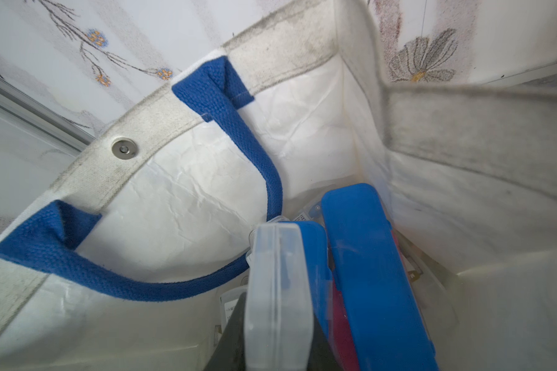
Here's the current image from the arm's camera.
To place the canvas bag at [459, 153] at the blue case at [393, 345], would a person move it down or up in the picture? down
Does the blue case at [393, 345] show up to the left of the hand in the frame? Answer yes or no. no
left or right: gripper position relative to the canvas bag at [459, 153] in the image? left
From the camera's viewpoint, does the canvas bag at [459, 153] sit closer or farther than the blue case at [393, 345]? closer
